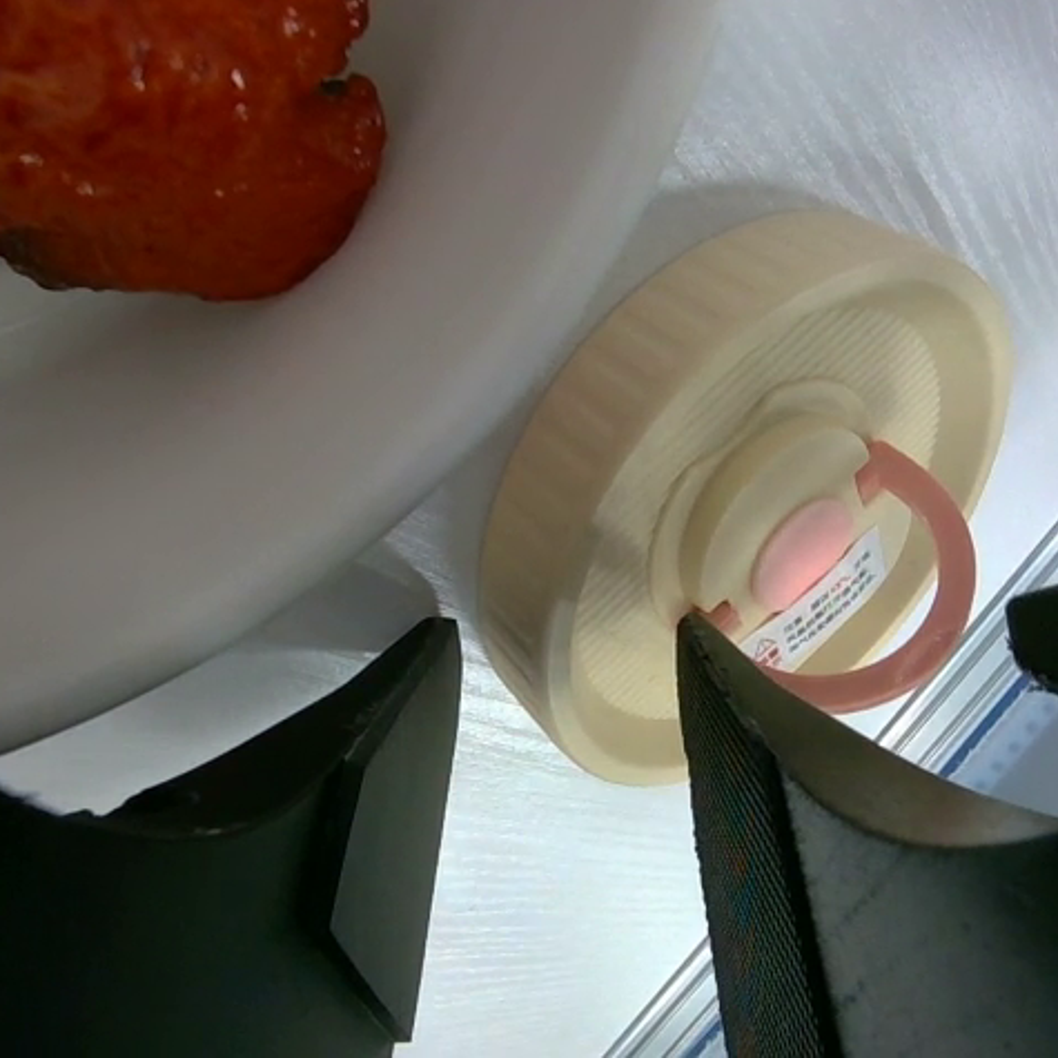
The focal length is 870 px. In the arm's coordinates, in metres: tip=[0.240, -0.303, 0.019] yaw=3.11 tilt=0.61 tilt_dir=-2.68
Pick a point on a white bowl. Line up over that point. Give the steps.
White bowl: pixel (163, 546)
Where the gripper would land: (558, 636)
Gap right in the image ≈ -0.055 m
Gap up in the image ≈ 0.061 m
Image right, in the arm's axes = (cos(yaw), sin(yaw)) = (cos(3.11), sin(3.11)) = (-1.000, 0.032)
Image up, in the arm's axes = (-sin(yaw), cos(yaw)) = (-0.032, -1.000)
Move = gap right × image right + gap up × image up = -0.055 × (-1.000, 0.032) + 0.061 × (-0.032, -1.000) = (0.053, -0.063) m
Target = tip + move = (0.240, -0.303) + (0.053, -0.063) = (0.293, -0.366) m
Distance to move = √(0.053² + (-0.063)²) = 0.082 m
Lined up already (within 0.02 m)? 0.082 ≥ 0.02, so no
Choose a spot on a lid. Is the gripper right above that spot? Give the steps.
Lid: pixel (765, 479)
Where the gripper would land: (558, 636)
Gap right in the image ≈ 0.036 m
Gap up in the image ≈ 0.023 m
Image right, in the arm's axes = (cos(yaw), sin(yaw)) = (cos(3.11), sin(3.11)) = (-1.000, 0.032)
Image up, in the arm's axes = (-sin(yaw), cos(yaw)) = (-0.032, -1.000)
Move = gap right × image right + gap up × image up = 0.036 × (-1.000, 0.032) + 0.023 × (-0.032, -1.000) = (-0.037, -0.022) m
Target = tip + move = (0.240, -0.303) + (-0.037, -0.022) = (0.203, -0.325) m
Distance to move = √((-0.037)² + (-0.022)²) = 0.043 m
Lined up (within 0.02 m)? 0.043 ≥ 0.02, so no
